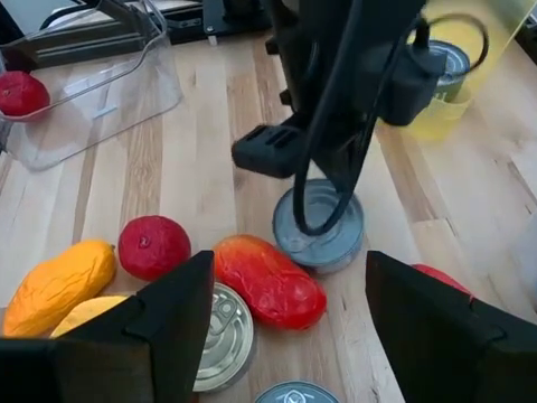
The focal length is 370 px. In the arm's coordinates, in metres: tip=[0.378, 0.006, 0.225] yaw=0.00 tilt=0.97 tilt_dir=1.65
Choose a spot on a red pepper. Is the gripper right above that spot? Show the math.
Red pepper: pixel (283, 296)
Spot straight below the gripper: (303, 379)
Offset right in the image ≈ -0.011 m
Offset up in the image ≈ 0.058 m
Image right, in the arm's axes = (cos(yaw), sin(yaw)) = (cos(0.00), sin(0.00)) = (1.000, 0.000)
Image up, in the arm's axes = (-sin(yaw), cos(yaw)) = (0.000, 1.000)
Move = offset right × image right + offset up × image up = -0.011 × (1.000, 0.000) + 0.058 × (0.000, 1.000) = (-0.011, 0.058) m
New position = tip + move = (0.378, 0.006) + (-0.011, 0.058) = (0.367, 0.064) m
Length of the move = √((-0.011)² + 0.058²) = 0.059 m
Lined up (within 0.02 m)? 0.059 ≥ 0.02, so no
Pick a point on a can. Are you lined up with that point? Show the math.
Can: pixel (326, 252)
Spot straight below the gripper: (303, 379)
Offset right in the image ≈ 0.028 m
Offset up in the image ≈ 0.103 m
Image right, in the arm's axes = (cos(yaw), sin(yaw)) = (cos(0.00), sin(0.00)) = (1.000, 0.000)
Image up, in the arm's axes = (-sin(yaw), cos(yaw)) = (0.000, 1.000)
Move = offset right × image right + offset up × image up = 0.028 × (1.000, 0.000) + 0.103 × (0.000, 1.000) = (0.028, 0.103) m
New position = tip + move = (0.378, 0.006) + (0.028, 0.103) = (0.406, 0.109) m
Length of the move = √(0.028² + 0.103²) = 0.107 m
Lined up (within 0.02 m)? 0.107 ≥ 0.02, so no
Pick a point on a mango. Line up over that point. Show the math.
Mango: pixel (67, 279)
Spot straight below the gripper: (303, 379)
Offset right in the image ≈ -0.208 m
Offset up in the image ≈ 0.084 m
Image right, in the arm's axes = (cos(yaw), sin(yaw)) = (cos(0.00), sin(0.00)) = (1.000, 0.000)
Image up, in the arm's axes = (-sin(yaw), cos(yaw)) = (0.000, 1.000)
Move = offset right × image right + offset up × image up = -0.208 × (1.000, 0.000) + 0.084 × (0.000, 1.000) = (-0.208, 0.084) m
New position = tip + move = (0.378, 0.006) + (-0.208, 0.084) = (0.170, 0.090) m
Length of the move = √((-0.208)² + 0.084²) = 0.224 m
Lined up before moving (within 0.02 m)? 0.224 ≥ 0.02, so no
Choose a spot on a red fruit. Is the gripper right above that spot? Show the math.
Red fruit: pixel (154, 242)
Spot straight below the gripper: (303, 379)
Offset right in the image ≈ -0.126 m
Offset up in the image ≈ 0.112 m
Image right, in the arm's axes = (cos(yaw), sin(yaw)) = (cos(0.00), sin(0.00)) = (1.000, 0.000)
Image up, in the arm's axes = (-sin(yaw), cos(yaw)) = (0.000, 1.000)
Move = offset right × image right + offset up × image up = -0.126 × (1.000, 0.000) + 0.112 × (0.000, 1.000) = (-0.126, 0.112) m
New position = tip + move = (0.378, 0.006) + (-0.126, 0.112) = (0.252, 0.118) m
Length of the move = √((-0.126)² + 0.112²) = 0.169 m
Lined up (within 0.02 m)? 0.169 ≥ 0.02, so no
